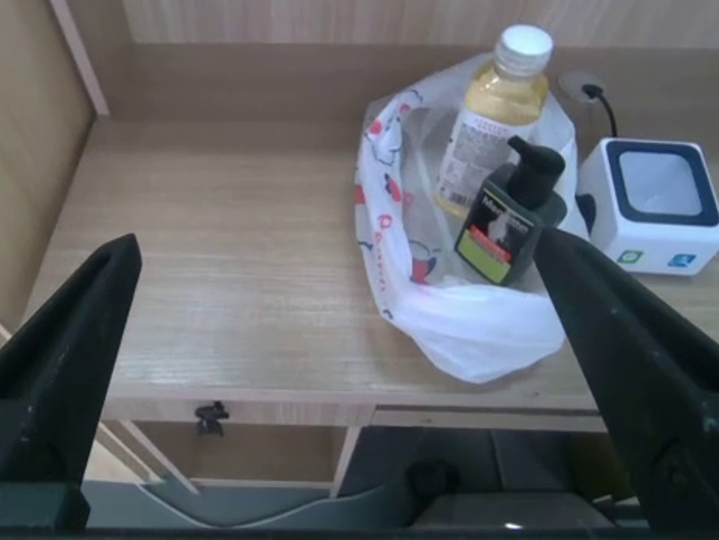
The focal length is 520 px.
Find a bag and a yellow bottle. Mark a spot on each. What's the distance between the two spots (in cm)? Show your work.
Bag: pixel (485, 329), depth ~ 37.9 cm
Yellow bottle: pixel (507, 90), depth ~ 40.5 cm
Gap in the image plane ~ 18.7 cm
Depth gap = 40.5 - 37.9 = 2.6 cm
Straight-line distance = sqrt(gap in the image plane**2 + depth gap**2) = sqrt(18.7**2 + 2.6**2) = 18.9 cm
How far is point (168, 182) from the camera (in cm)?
54.8
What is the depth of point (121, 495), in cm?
104.6
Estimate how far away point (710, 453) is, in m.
0.074
